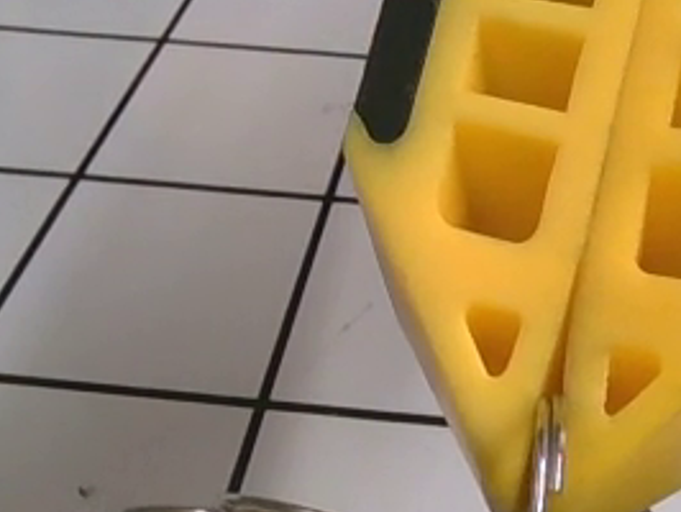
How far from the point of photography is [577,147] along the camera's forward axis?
92 millimetres

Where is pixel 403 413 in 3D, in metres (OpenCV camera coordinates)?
(0.020, 0.049, 0.321)

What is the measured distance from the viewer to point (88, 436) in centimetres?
32.5

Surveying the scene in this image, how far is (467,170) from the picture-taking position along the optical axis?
10.0 centimetres

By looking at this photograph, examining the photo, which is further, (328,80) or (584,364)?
(328,80)

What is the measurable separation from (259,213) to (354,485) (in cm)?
12.8

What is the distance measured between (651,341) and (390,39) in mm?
39

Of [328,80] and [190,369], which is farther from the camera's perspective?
[328,80]

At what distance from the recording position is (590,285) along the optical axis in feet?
0.29

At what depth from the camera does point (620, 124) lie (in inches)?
3.62

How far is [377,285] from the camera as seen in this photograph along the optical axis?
362mm

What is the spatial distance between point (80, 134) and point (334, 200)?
0.12 meters

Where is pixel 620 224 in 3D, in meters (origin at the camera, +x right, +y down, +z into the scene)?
(0.026, -0.003, 0.090)

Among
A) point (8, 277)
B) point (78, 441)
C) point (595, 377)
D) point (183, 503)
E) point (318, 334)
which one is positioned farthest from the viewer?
point (8, 277)

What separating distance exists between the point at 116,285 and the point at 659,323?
0.30 m

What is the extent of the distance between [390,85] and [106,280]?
289 mm

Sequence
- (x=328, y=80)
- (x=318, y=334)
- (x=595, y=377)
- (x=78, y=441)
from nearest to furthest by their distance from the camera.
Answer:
(x=595, y=377)
(x=78, y=441)
(x=318, y=334)
(x=328, y=80)

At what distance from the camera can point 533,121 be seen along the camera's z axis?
9.4 centimetres

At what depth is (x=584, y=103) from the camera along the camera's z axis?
93 mm

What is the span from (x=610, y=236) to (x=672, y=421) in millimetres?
17

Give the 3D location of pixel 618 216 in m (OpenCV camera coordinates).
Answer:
(0.025, -0.004, 0.090)

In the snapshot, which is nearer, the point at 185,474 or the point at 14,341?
the point at 185,474

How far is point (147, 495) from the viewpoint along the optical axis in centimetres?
30.8
